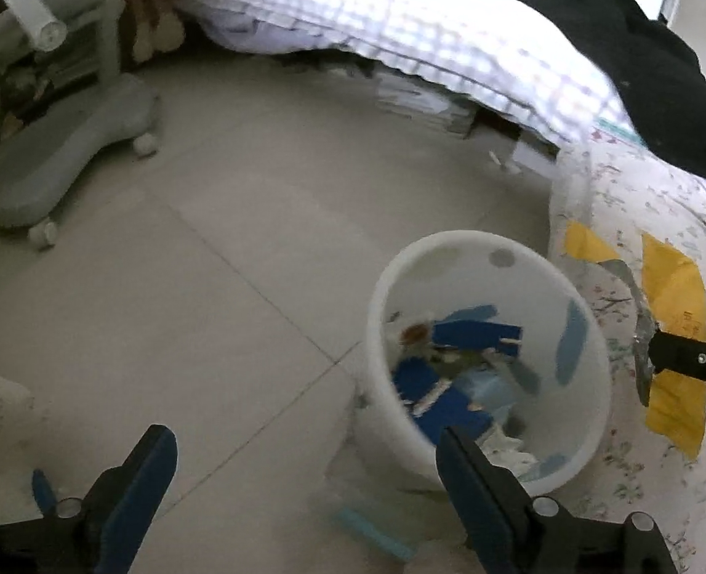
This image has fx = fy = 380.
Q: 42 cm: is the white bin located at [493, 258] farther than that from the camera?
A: nope
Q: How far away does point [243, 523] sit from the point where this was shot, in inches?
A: 14.9 in or so.
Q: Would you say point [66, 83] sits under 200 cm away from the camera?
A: yep
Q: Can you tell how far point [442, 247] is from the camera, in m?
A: 0.259 m from the camera.
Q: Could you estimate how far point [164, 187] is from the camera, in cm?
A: 68.9 cm.
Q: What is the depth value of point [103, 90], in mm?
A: Point [103, 90] sits about 745 mm away.
